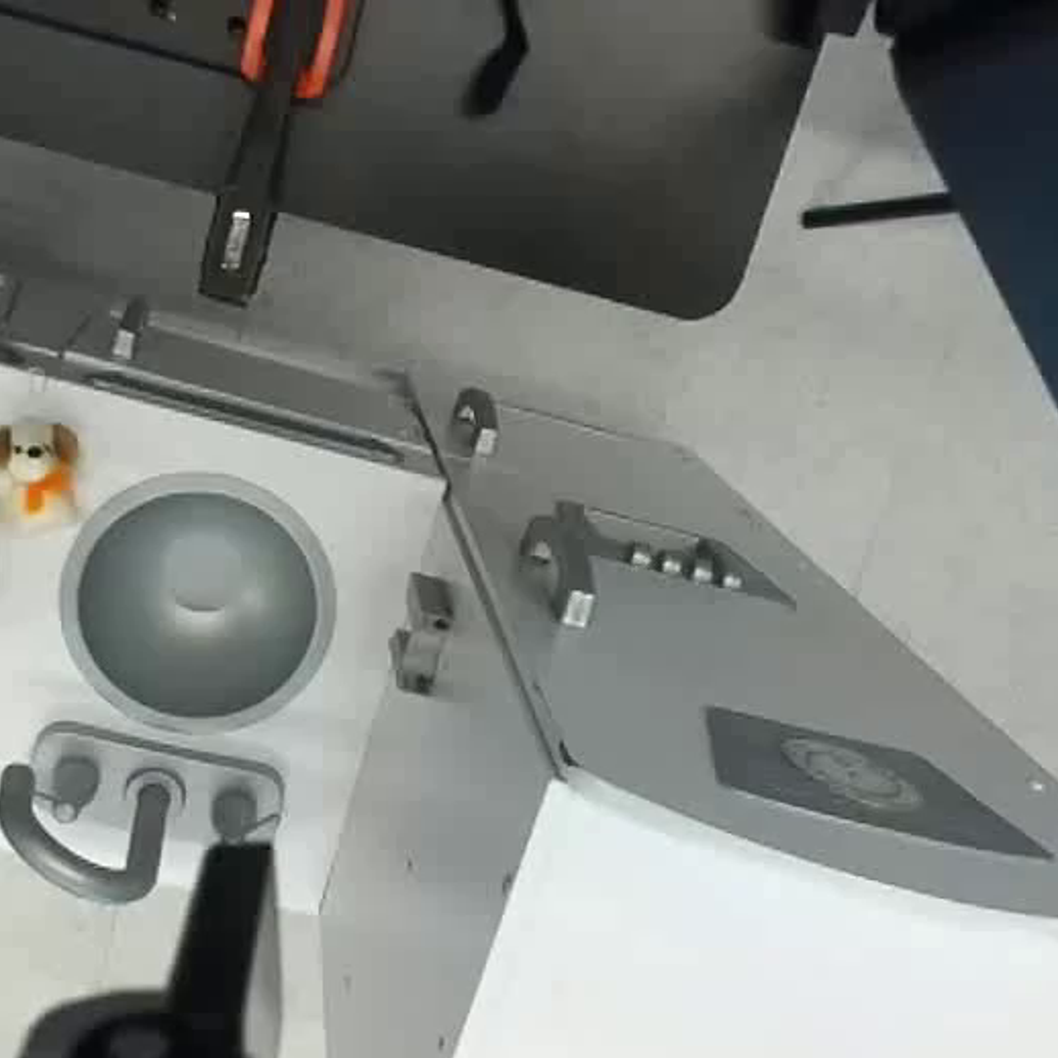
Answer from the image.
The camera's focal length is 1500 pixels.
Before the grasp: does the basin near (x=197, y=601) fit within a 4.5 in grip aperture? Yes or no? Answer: No
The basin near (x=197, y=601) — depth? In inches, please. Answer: About 36.0 in.
